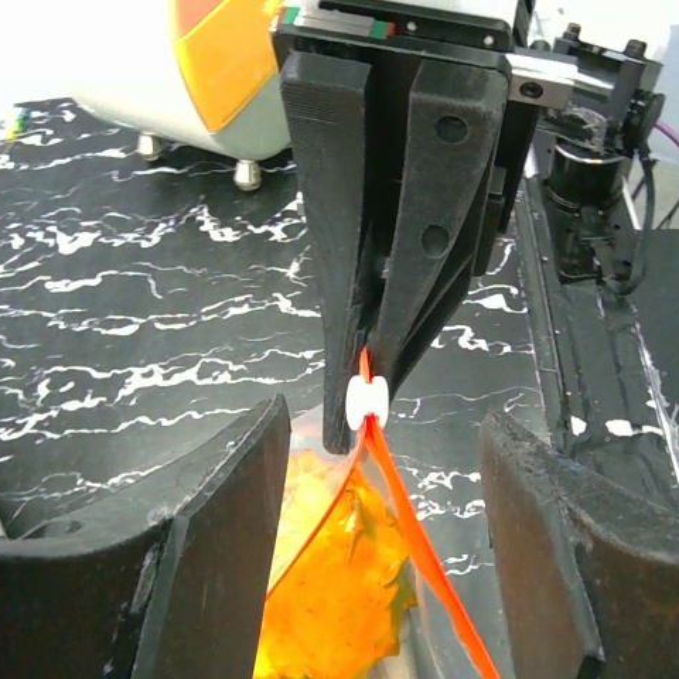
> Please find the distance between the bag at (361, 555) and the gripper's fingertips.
My estimate: 9.1 cm.
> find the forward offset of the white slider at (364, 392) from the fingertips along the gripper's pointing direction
That'd be 2.6 cm.
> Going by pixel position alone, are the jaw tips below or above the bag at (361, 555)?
The jaw tips appear above the bag at (361, 555) in the 2D image.
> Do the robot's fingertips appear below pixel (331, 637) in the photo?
No.
